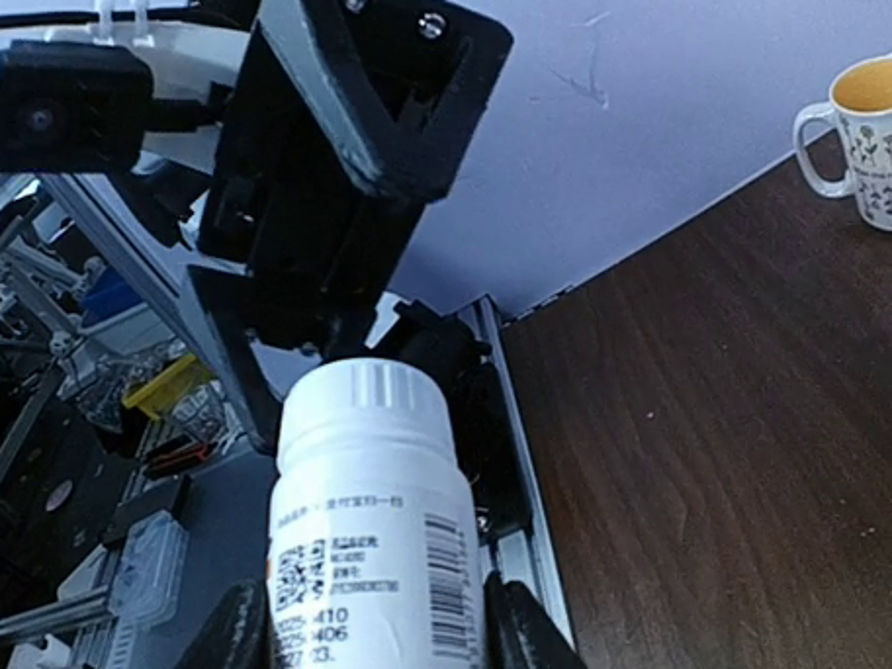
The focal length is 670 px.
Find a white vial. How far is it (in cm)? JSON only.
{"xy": [374, 576], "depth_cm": 7.5}
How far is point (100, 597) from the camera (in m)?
0.653
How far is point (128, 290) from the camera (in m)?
0.910
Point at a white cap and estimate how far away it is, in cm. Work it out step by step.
Position in the image: (380, 400)
Opposite edges: (281, 417), (447, 408)
Apparent size = √((447 - 281)² + (417 - 408)²) = 166 px
Actual size ≈ 2.7 cm
Distance from the camera = focal length × actual size / apparent size = 670 × 2.7 / 166 = 10.9 cm
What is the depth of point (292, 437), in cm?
10.0
